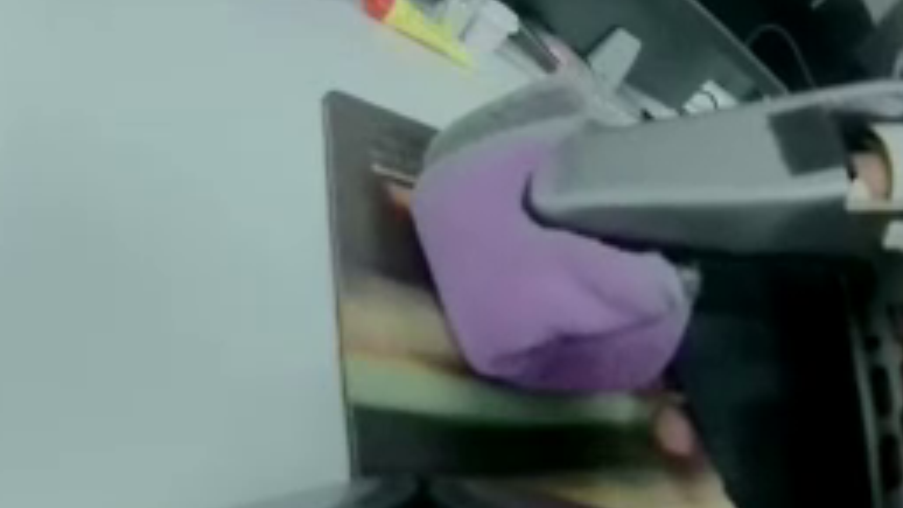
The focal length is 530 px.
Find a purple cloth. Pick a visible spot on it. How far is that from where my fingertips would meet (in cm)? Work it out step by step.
Where the fingertips would meet: pixel (442, 462), depth ≈ 11.0 cm
Purple cloth: pixel (554, 310), depth ≈ 12.9 cm
Ahead = object depth - fingertip depth = 12.9 - 11.0 = 1.9 cm
Right of the fingertips ≈ 2.9 cm
Down from the fingertips ≈ -3.1 cm
Distance = √(ahead² + right² + down²) = √(1.9² + 2.9² + (-3.1)²) = 4.7 cm
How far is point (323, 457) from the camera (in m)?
0.11
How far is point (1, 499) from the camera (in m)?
0.07
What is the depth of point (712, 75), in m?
0.50
